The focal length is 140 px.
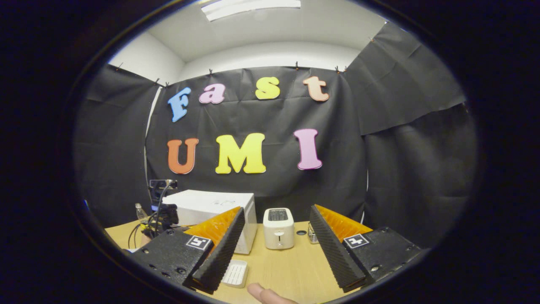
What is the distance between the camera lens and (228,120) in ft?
3.181

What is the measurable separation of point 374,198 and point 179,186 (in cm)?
150.5

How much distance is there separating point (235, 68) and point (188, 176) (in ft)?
4.251

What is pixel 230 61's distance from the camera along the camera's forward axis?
1.263 meters

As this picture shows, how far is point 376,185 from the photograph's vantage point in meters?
0.734

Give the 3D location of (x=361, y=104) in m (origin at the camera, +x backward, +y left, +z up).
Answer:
(-0.848, -0.731, 0.463)

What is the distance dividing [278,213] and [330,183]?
50.2 centimetres

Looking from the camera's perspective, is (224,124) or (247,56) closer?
(224,124)

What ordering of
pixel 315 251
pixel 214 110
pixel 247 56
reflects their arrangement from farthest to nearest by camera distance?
pixel 247 56 → pixel 214 110 → pixel 315 251

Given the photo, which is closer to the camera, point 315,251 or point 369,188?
point 315,251

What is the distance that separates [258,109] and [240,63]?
904 millimetres

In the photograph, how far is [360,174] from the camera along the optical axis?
34.62 inches

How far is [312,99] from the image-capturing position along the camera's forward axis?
0.983 m

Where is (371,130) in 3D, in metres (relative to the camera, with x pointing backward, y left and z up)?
(-0.785, -0.736, 0.206)

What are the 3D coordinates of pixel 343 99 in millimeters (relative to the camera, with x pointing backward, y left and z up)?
(-963, -626, 550)

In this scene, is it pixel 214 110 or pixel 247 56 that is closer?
pixel 214 110

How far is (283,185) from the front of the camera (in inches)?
36.02

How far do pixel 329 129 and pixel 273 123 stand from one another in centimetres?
42.7

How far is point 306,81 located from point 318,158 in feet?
2.517

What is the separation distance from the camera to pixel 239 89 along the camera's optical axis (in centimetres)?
101.0

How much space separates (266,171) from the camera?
931 mm

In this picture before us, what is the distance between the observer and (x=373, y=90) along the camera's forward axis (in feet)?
2.181

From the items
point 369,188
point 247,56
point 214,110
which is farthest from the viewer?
point 247,56
